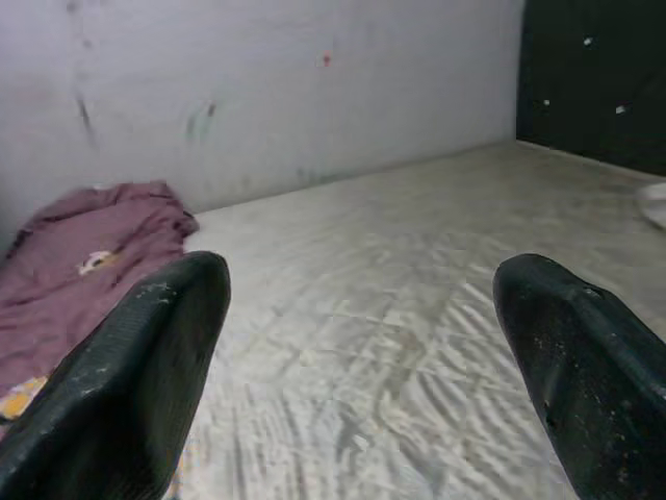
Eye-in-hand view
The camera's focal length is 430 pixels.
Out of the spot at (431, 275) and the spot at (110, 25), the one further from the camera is the spot at (110, 25).
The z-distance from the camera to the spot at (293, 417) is 597mm.
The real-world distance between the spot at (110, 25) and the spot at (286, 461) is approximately 1166mm.
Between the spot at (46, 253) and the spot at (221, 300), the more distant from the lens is the spot at (46, 253).
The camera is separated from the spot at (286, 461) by 535mm.
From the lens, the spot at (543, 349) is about 81mm away.
